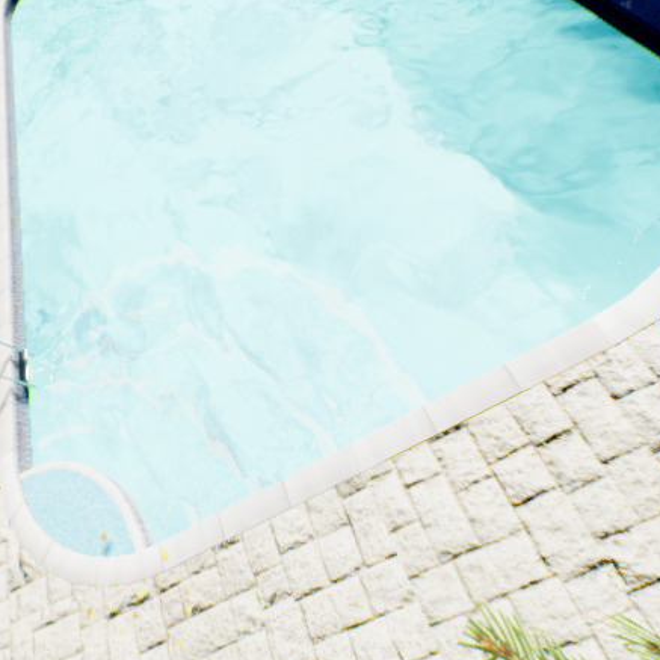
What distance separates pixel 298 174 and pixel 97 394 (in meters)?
5.82

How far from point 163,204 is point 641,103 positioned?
9477mm

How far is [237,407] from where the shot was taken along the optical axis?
7.21 metres

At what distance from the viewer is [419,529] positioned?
4446mm

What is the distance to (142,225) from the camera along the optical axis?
38.0 feet

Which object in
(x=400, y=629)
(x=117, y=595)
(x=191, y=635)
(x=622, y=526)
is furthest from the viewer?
(x=117, y=595)

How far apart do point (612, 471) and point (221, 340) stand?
613cm

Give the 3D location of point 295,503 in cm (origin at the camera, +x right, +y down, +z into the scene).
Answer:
(-38, 178, 492)

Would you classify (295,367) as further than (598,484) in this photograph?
Yes

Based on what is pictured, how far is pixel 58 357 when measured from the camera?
8.90 meters

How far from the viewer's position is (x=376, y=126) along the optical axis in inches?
380

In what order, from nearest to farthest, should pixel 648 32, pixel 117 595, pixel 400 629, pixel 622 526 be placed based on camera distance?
1. pixel 622 526
2. pixel 400 629
3. pixel 117 595
4. pixel 648 32

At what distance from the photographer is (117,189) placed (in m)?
12.8

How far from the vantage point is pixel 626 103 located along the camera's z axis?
6720mm

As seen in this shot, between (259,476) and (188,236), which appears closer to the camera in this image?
(259,476)

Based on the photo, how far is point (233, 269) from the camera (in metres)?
9.61

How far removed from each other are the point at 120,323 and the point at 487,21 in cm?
891

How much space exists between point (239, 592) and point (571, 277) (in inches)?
225

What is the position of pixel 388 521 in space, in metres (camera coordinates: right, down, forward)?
(0.53, 1.80, 4.56)

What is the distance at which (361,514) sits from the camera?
4679 mm

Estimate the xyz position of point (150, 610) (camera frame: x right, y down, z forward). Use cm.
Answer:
(-199, 309, 510)

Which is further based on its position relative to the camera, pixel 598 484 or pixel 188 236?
pixel 188 236

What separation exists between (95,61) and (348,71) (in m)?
12.0
